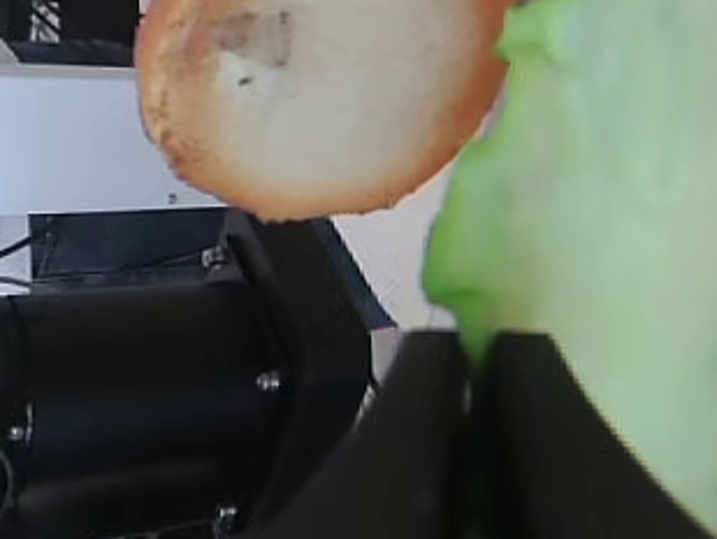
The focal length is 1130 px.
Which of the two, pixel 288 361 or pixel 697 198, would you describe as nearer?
pixel 697 198

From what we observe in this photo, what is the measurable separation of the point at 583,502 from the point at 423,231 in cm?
27.7

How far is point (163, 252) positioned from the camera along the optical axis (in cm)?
112.2

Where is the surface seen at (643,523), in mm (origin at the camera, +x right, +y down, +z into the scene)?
(20, 18, 80)

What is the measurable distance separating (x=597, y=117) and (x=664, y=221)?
0.069 ft

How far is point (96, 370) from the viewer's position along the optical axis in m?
0.416

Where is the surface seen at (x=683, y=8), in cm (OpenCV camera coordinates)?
(4.4, -3.5, 14.8)

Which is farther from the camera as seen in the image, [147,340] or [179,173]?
[147,340]

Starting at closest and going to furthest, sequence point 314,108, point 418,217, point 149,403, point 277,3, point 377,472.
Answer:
point 377,472 < point 277,3 < point 314,108 < point 418,217 < point 149,403

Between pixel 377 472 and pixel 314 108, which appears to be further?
pixel 314 108

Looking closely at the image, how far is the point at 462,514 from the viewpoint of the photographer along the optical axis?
4.40 inches

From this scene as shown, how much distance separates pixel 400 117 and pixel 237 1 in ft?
0.186

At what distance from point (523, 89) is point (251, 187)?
158mm

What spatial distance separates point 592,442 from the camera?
93 mm

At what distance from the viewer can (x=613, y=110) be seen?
0.465ft

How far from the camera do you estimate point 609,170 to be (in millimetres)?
143

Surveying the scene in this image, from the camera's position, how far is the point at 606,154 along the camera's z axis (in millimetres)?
142

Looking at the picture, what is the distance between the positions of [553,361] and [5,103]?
85.3 centimetres

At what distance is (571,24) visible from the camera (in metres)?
0.135

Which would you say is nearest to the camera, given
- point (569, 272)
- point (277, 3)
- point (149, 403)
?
point (569, 272)

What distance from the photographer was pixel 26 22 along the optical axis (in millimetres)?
2462

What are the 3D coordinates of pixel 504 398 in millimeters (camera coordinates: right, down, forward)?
(13, 12, 102)
